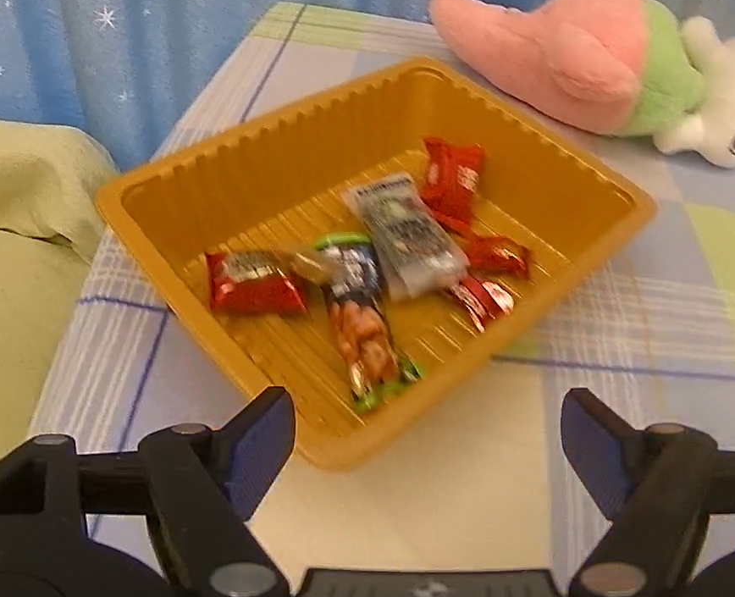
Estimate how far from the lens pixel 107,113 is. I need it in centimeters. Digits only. 83.6
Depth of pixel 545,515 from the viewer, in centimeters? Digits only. 30.1
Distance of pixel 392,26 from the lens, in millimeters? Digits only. 631
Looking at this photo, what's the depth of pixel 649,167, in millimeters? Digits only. 501
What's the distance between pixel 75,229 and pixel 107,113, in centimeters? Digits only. 18.4
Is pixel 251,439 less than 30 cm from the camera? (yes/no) Yes.
